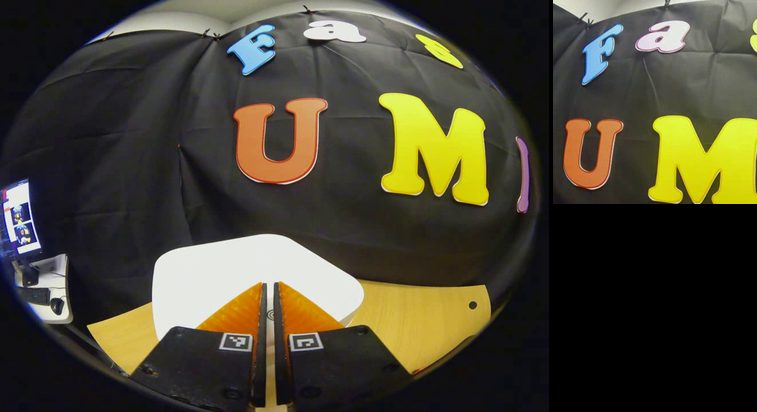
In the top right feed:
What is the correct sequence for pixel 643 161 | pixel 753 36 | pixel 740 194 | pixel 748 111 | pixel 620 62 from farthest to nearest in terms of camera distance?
pixel 620 62 → pixel 753 36 → pixel 643 161 → pixel 748 111 → pixel 740 194

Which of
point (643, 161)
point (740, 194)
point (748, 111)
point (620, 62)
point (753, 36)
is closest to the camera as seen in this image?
point (740, 194)

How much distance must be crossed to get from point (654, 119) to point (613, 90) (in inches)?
10.19

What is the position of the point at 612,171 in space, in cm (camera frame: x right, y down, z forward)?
(-17.0, 26.5, 68.3)

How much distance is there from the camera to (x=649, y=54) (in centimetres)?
85.9

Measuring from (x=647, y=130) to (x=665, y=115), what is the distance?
0.273 feet

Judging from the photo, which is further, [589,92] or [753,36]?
[589,92]

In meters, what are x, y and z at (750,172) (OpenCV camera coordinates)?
(0.266, 0.225, 0.481)

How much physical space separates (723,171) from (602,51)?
892 millimetres

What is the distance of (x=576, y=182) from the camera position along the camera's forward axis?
738 millimetres

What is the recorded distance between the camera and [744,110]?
1.900ft

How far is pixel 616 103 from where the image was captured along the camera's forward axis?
2.629 feet

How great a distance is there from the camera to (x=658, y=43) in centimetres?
87.3

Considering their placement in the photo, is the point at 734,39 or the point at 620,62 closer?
the point at 734,39

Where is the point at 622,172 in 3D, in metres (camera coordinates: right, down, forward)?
(-0.131, 0.264, 0.667)

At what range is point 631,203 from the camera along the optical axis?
0.613m

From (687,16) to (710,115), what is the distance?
620mm

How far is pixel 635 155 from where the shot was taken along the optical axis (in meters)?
0.670

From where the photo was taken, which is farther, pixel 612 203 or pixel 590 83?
pixel 590 83

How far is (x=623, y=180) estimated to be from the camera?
0.653 m

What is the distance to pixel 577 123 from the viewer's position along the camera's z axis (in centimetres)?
86.4

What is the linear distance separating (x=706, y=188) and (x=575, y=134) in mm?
622

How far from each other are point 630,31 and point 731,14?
1.653 ft
